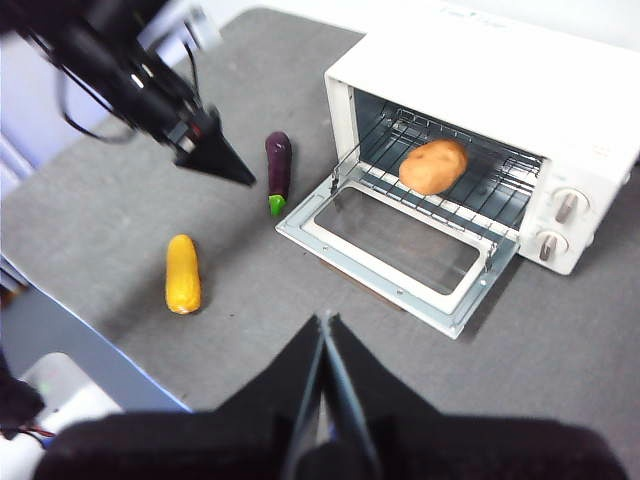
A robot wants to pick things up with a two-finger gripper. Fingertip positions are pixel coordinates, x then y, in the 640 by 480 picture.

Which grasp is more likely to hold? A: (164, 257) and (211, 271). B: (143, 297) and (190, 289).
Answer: A

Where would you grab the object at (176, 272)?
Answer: [[164, 285], [210, 276]]

